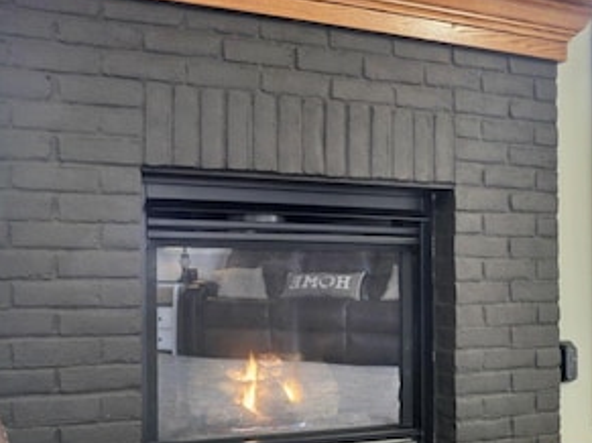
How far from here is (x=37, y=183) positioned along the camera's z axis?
6.23ft

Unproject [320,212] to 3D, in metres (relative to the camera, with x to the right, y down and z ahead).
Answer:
(0.07, -0.02, 2.33)

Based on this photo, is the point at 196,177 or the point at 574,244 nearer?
the point at 196,177

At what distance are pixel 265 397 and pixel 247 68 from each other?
3.17 feet

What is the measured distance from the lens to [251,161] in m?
2.13

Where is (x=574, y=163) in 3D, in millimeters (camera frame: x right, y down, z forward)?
(956, -195, 2715)

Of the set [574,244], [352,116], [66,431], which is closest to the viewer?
[66,431]

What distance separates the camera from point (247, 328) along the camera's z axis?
7.59 feet

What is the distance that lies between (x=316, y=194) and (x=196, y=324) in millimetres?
519

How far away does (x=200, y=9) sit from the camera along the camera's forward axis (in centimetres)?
210

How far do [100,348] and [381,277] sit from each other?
0.94m

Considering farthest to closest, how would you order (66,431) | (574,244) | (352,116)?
(574,244) → (352,116) → (66,431)

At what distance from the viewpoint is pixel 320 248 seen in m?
2.36

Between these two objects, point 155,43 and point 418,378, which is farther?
point 418,378

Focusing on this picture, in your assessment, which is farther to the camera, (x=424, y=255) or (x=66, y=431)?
(x=424, y=255)

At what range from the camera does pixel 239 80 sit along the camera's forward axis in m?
2.14

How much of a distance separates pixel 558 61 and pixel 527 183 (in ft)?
1.35

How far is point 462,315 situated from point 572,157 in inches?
29.2

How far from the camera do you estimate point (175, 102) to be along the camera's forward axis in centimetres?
205

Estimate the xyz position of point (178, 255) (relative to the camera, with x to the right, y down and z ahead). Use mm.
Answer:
(-334, 97, 2177)

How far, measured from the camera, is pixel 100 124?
1.97 meters

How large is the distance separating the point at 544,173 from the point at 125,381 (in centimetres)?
150

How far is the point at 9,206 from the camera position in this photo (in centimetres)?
187
